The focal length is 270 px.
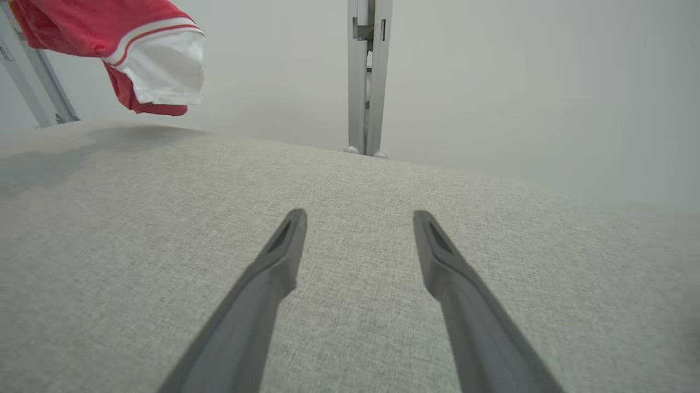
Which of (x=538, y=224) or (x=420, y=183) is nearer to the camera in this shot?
(x=538, y=224)

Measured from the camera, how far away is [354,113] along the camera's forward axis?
604mm

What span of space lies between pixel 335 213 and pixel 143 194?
0.178 m

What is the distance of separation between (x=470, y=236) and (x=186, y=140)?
357 mm

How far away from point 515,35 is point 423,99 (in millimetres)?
180

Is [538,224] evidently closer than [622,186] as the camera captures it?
Yes

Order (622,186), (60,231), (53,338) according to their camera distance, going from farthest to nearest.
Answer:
(622,186)
(60,231)
(53,338)

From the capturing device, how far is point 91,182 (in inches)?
10.21

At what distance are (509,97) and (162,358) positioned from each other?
59.5 centimetres

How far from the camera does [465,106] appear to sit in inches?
20.69

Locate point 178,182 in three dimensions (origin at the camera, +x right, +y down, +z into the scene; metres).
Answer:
(-0.163, -0.013, 0.258)

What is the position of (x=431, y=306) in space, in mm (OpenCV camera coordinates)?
(48, 63, 154)

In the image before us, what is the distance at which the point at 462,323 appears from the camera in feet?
0.216

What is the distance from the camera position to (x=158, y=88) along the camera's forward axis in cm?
32.6

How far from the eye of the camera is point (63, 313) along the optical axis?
146mm

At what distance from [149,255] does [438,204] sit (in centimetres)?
22.5

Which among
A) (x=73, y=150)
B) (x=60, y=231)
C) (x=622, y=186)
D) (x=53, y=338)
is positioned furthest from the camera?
(x=622, y=186)

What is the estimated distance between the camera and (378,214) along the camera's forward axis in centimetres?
22.2

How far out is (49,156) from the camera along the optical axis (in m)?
0.313

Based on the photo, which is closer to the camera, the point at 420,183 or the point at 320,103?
the point at 420,183

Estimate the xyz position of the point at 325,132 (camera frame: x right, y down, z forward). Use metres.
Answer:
(-0.055, -0.151, 0.645)

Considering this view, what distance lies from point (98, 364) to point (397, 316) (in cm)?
15.2

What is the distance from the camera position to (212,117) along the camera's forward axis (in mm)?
718
